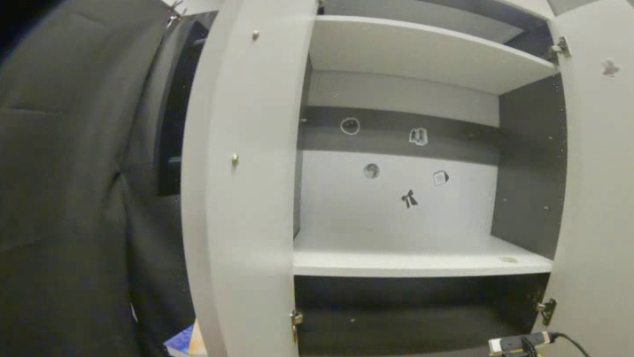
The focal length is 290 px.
Input: Looking at this photo, what's the depth of the cabinet seen at (413, 173)? Round it. Tell me briefly.
Output: Looks like 62 cm.
Input: Looking at this photo, what's the depth of the point at (583, 182)? Round it. Tell me briefly.
Output: Looks like 31 cm.
Input: Looking at this photo, what's the depth of the point at (158, 310)? Round it. Tell me briefly.
Output: Looks like 84 cm.
Input: Looking at this photo, what's the depth of the point at (335, 316)? Round it. Tell me briefly.
Output: Looks like 53 cm.
Input: Looking at this photo, what's the depth of the point at (569, 262)? Round it. Tell me briefly.
Output: Looks like 31 cm.
Input: Looking at this photo, what's the depth of the point at (325, 317)? Round it. Tell me briefly.
Output: Looks like 53 cm.
Input: Depth reading at the point at (333, 295)? Round it. Tell me briefly.
Output: 60 cm.
Input: If you measured straight from the cabinet seen at (413, 173) to the point at (583, 182) with a ruler, what would you get? Round it. Tell me briefly.
Output: Best guess: 37 cm.
